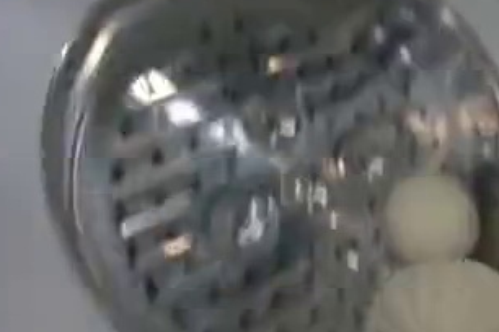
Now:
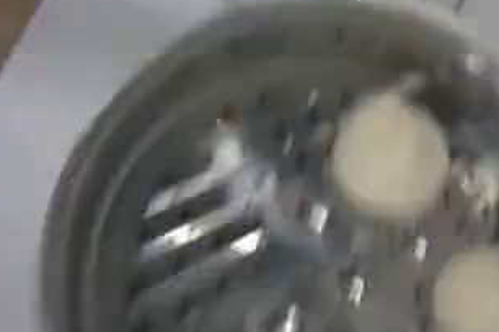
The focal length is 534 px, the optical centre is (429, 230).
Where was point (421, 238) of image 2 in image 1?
[377, 158]
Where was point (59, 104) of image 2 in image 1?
[34, 33]
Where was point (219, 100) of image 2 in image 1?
[198, 19]
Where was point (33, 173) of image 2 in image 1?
[6, 94]
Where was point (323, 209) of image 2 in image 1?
[290, 126]
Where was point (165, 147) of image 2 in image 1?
[148, 57]
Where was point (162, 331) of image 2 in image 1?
[140, 217]
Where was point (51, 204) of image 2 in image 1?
[54, 74]
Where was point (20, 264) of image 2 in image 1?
out of view
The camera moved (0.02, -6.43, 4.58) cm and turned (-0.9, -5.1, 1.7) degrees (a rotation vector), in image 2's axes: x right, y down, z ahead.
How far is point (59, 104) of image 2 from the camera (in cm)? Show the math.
Same point in image 1: (34, 33)
Lens distortion: too large to triangulate
Estimated depth: about 42.9 cm
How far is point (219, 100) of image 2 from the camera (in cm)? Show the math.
Same point in image 1: (198, 19)
Lens distortion: small
Without the rotation = (198, 19) rotated by (0.9, 5.1, -1.7) degrees = (245, 23)
Parallax in y = 23 - 100 = -77 px
Pixels from centre = 23 - 230 = -207 px
Depth = (focal length * move down - pixels from centre * move ahead) / parallax = (534 * (-6.43) - (-207) * 4.58) / (-77) = (-3433.62 - (-948.06)) / (-77) = -2485.56 / (-77) = 32.3 cm
